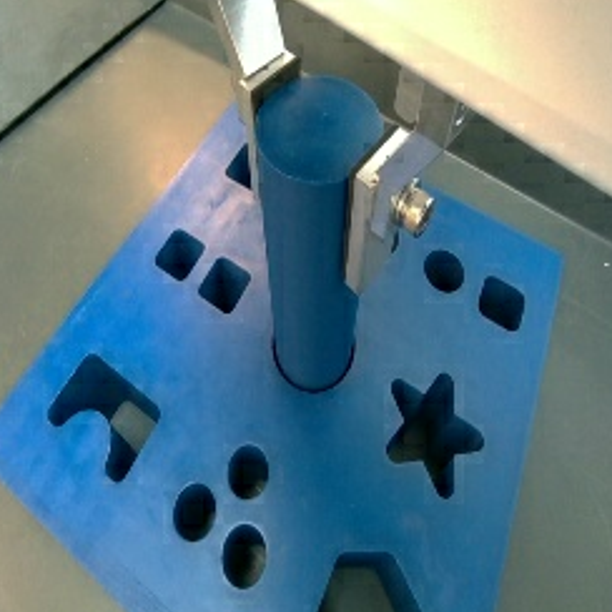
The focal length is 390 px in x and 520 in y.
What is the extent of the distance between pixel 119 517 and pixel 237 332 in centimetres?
8.4

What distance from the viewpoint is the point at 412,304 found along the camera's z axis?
0.704 feet

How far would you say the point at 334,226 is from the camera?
0.12 metres

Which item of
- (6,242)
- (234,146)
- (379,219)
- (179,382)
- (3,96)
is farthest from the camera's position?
(3,96)

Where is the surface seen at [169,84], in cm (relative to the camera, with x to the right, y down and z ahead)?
(-13.2, -16.1, 37.2)

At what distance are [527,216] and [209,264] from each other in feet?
0.80

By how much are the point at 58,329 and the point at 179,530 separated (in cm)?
10.6

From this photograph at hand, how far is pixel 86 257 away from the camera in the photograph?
0.29 metres

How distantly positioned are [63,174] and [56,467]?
0.721ft

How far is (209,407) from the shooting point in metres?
0.19

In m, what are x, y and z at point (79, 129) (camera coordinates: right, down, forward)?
(-0.205, -0.120, 0.345)

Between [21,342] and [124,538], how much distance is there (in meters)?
0.16

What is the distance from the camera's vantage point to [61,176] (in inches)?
12.66

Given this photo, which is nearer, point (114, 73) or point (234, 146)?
point (234, 146)

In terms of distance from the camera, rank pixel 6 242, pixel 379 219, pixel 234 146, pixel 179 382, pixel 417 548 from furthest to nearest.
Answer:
pixel 6 242 → pixel 234 146 → pixel 179 382 → pixel 417 548 → pixel 379 219

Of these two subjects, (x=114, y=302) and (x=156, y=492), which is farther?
(x=114, y=302)

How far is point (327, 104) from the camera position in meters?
0.12

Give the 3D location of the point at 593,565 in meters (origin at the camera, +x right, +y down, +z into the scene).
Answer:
(0.152, 0.103, 0.210)

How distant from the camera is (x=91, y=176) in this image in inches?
12.66

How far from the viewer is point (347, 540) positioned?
0.549 ft

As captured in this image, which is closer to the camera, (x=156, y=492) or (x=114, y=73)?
(x=156, y=492)

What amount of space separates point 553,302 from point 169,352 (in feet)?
0.68

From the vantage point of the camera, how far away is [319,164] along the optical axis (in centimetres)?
11.5
